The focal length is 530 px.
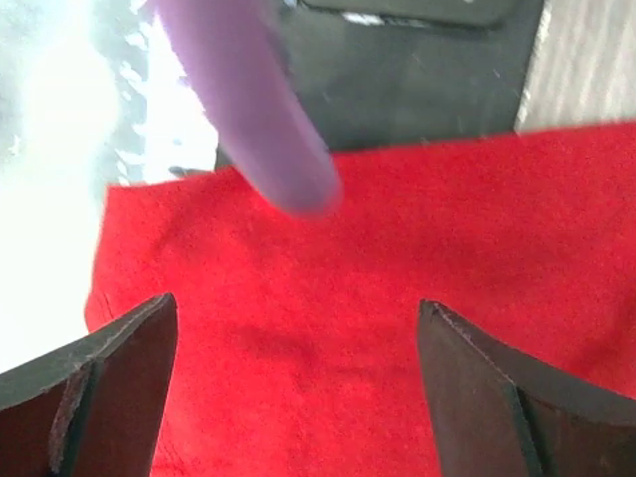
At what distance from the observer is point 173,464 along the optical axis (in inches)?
8.91

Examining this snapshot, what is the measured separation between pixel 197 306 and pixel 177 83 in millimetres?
84

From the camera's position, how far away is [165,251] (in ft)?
0.649

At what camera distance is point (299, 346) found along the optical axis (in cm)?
20.2

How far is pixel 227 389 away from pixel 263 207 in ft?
0.257

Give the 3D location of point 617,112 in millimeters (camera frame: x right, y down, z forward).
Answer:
(95, -40, 167)

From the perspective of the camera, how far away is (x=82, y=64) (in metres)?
0.188

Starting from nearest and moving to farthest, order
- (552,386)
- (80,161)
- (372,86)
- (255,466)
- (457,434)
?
1. (552,386)
2. (457,434)
3. (372,86)
4. (80,161)
5. (255,466)

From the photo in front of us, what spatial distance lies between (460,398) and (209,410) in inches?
5.38

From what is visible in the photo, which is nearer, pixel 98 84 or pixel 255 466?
pixel 98 84

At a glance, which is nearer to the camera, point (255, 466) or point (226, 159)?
point (226, 159)

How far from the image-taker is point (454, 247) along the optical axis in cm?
18.4

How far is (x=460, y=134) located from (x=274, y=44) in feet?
0.225

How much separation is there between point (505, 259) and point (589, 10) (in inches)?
3.21

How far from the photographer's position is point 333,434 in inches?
8.29

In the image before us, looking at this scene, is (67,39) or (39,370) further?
(67,39)

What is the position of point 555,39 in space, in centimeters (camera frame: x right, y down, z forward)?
(7.4, -6.2, 16.4)

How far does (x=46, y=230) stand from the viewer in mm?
208

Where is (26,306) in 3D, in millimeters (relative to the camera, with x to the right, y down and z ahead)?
(-126, 29, 220)

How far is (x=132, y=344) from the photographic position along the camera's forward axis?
11.0cm

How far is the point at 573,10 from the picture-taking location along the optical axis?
162 millimetres

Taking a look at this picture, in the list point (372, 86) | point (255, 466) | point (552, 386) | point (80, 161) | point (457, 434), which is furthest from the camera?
point (255, 466)

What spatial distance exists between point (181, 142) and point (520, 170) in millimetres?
118
